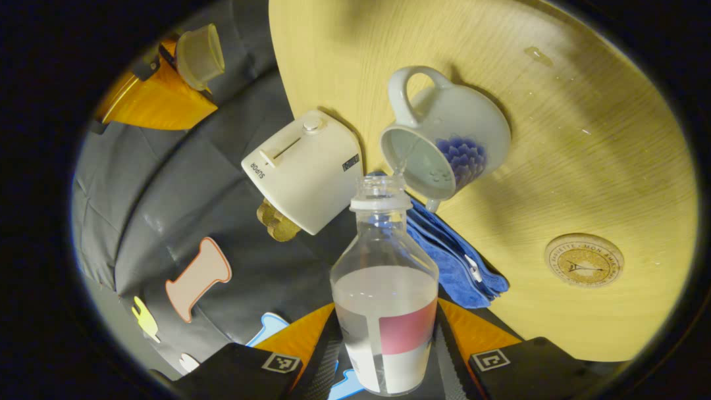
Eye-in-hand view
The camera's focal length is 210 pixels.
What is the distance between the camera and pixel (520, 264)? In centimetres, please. 21.3
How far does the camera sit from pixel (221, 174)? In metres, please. 0.497
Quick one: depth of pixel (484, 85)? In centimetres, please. 11.4
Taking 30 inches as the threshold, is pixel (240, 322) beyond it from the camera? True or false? False.
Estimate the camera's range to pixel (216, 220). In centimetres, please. 45.7
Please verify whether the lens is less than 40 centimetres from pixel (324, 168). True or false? True.
